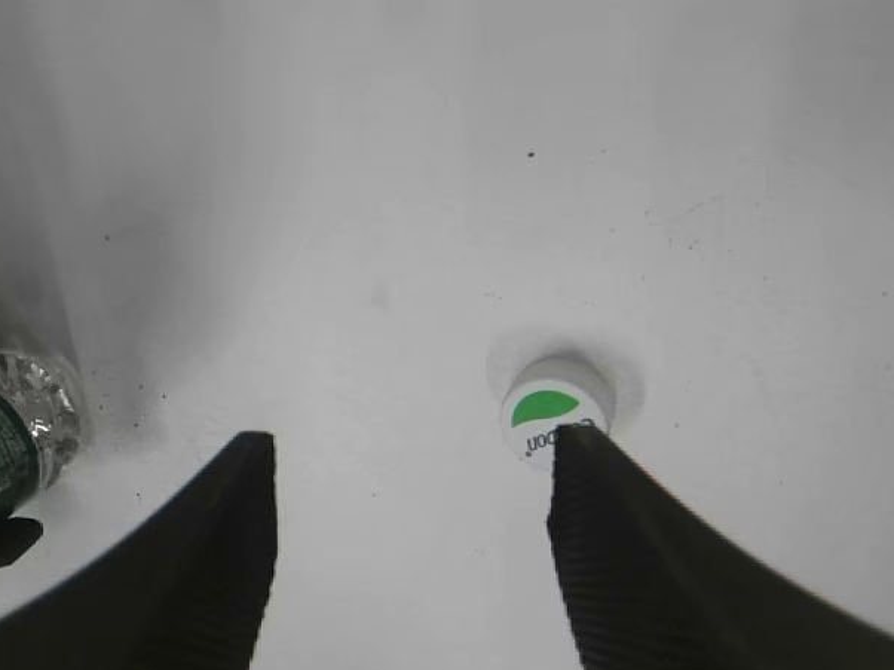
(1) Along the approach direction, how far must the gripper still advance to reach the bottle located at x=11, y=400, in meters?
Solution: That'd be 0.138 m.
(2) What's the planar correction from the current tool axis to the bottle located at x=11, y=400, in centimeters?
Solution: Shift 14.5 cm to the left and 6.1 cm down.
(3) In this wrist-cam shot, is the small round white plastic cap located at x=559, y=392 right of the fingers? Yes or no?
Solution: yes
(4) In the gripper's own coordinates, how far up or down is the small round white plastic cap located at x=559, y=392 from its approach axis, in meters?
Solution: Move 0.022 m down.
